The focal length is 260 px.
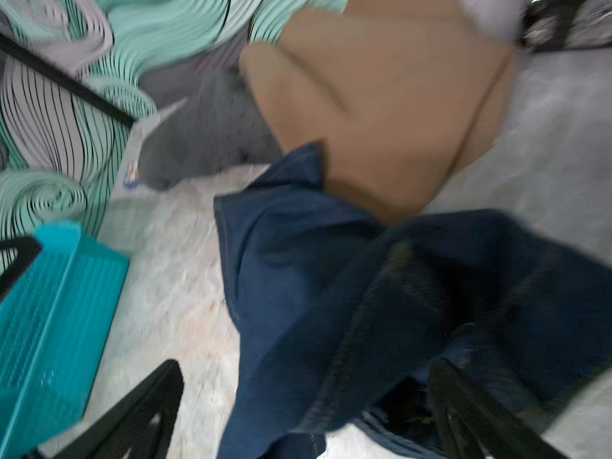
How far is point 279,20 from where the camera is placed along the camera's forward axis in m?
0.442

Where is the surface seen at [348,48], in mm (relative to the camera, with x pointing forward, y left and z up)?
(349, -57, 228)

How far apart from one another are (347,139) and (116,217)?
1.743 feet

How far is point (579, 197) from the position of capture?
0.222 meters

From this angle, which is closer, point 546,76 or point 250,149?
point 546,76

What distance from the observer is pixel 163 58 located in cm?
53.5

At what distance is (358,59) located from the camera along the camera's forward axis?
33.4 cm

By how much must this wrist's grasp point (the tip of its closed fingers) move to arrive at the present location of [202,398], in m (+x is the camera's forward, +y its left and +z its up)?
(0.224, 0.127, -0.149)

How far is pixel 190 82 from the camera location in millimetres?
582

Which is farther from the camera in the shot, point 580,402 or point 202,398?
point 202,398

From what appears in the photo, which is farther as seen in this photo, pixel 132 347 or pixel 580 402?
pixel 132 347

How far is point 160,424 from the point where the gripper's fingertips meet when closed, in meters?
0.048

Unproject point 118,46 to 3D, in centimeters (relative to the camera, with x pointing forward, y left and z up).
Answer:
(51.7, 39.5, 35.7)

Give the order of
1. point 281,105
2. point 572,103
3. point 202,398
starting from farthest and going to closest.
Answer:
point 281,105 > point 202,398 > point 572,103

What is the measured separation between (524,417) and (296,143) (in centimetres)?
31.1

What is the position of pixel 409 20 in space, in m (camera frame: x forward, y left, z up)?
(0.317, -0.125, 0.237)

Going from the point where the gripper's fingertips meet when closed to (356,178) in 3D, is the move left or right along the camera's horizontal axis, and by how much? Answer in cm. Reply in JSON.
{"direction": "right", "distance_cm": 6.2}

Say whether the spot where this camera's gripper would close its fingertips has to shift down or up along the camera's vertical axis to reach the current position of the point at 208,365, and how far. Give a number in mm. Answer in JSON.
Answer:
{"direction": "down", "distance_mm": 115}

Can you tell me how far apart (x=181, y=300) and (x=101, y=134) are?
0.530 metres

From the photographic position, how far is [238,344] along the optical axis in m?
0.319

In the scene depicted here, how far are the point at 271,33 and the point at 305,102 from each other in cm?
21.7

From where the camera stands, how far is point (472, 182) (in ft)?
0.851

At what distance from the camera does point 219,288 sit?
1.174ft

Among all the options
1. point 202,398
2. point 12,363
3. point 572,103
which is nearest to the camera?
point 572,103

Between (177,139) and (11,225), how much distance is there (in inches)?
17.65

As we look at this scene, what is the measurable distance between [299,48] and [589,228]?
0.391m

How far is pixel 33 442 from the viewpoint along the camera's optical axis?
33.2cm
